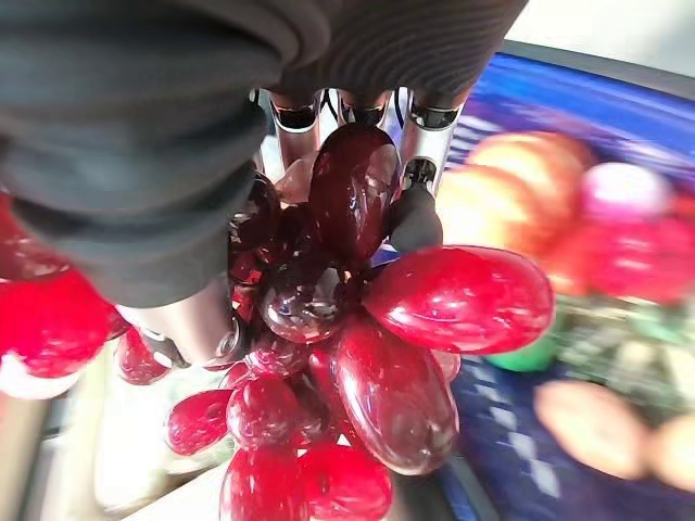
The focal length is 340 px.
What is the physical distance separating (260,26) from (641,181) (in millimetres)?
443

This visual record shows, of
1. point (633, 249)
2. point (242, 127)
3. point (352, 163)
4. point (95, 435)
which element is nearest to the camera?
point (242, 127)

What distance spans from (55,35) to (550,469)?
43.3cm

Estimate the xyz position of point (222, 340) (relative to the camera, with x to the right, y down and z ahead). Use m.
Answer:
(-0.026, 0.016, 0.083)

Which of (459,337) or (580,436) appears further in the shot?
(580,436)

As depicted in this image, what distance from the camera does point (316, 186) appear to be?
84 mm

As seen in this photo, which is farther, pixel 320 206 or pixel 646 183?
pixel 646 183

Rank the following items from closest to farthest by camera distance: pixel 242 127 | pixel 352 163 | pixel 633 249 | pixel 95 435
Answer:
pixel 242 127
pixel 352 163
pixel 633 249
pixel 95 435

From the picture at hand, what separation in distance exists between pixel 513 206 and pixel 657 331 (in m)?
0.188

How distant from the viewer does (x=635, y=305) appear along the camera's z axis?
0.363 m

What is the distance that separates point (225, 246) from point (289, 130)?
0.080 metres

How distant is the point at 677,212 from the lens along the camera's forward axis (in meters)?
0.327

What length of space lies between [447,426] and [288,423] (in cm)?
4.0

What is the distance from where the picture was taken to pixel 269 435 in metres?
0.088

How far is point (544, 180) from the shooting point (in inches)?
14.72

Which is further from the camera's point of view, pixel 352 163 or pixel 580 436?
pixel 580 436

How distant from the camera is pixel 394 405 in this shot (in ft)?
0.253

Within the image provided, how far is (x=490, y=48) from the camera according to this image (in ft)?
0.241

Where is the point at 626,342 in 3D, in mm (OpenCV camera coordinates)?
(309, 71, 365)

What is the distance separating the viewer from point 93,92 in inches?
1.53

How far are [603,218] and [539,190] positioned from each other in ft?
0.229

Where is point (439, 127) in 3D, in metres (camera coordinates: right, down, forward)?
(0.035, -0.048, 0.114)

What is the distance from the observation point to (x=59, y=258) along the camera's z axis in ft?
0.277
